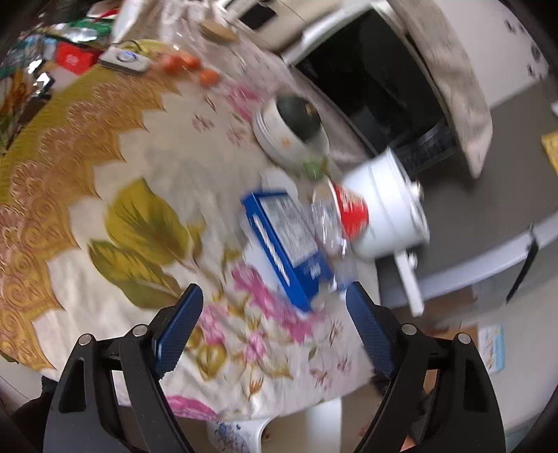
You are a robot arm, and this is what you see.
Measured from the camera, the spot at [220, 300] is 0.228 m away.
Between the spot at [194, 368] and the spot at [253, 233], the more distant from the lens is the spot at [253, 233].
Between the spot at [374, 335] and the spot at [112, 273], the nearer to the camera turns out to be the spot at [374, 335].
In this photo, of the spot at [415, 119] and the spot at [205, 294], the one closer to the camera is the spot at [205, 294].
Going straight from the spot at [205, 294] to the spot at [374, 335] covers 0.187 m.
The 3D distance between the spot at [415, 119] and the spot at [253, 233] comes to 0.486 m.
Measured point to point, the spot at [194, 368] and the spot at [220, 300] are 0.084 m apart.
